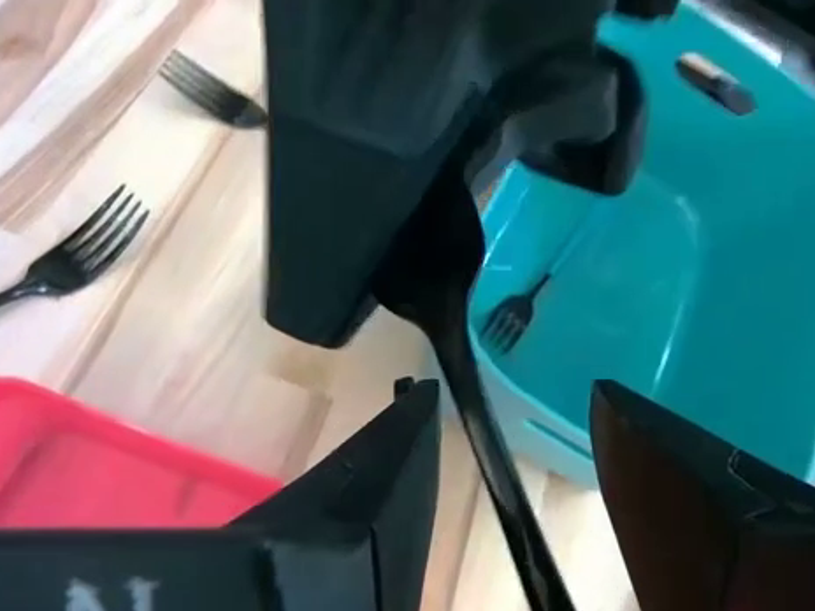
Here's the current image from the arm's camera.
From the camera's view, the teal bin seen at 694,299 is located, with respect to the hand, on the right.
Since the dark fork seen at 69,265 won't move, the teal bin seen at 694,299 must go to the left in the image to meet it.
